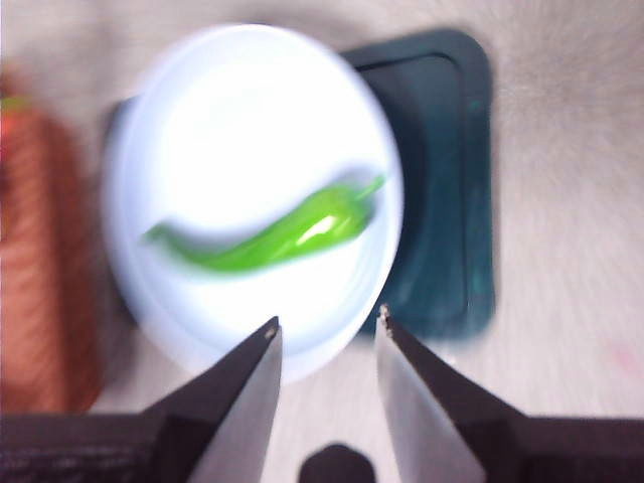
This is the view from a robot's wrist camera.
Centering the tool tip on the plate at column 251, row 112 calls for a sideways translation of 4.8cm to the left.
For pointing at the plate at column 251, row 112, the required shift in the wrist image is up.
The axial distance from the jaws to the plate at column 251, row 112 is 17.6cm.
